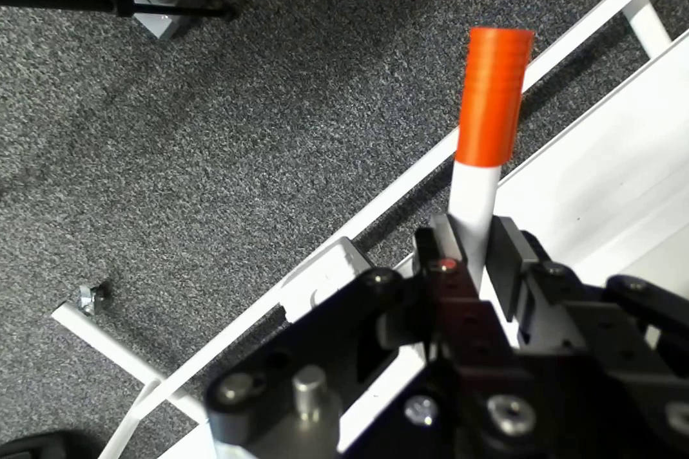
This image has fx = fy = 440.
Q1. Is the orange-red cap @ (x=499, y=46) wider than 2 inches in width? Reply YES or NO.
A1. NO

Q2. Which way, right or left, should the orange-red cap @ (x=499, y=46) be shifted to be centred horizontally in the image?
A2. Left

